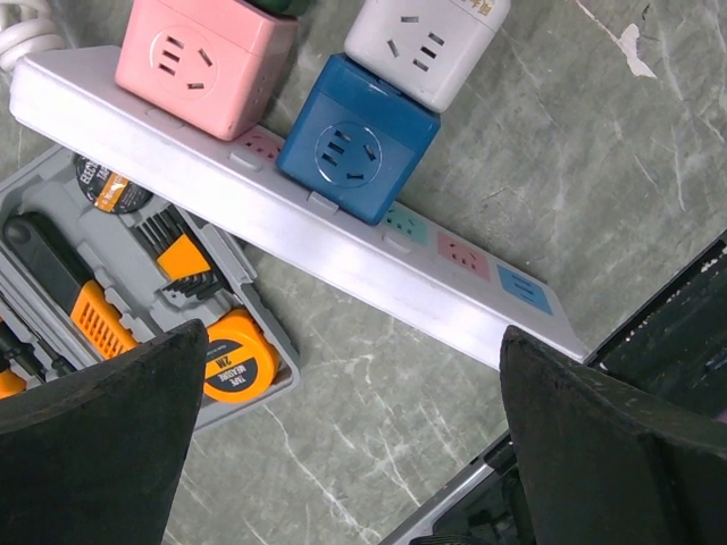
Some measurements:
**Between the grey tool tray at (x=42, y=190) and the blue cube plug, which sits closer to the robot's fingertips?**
the blue cube plug

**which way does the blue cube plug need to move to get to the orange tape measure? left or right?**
left

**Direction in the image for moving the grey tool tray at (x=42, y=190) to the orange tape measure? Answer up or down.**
down

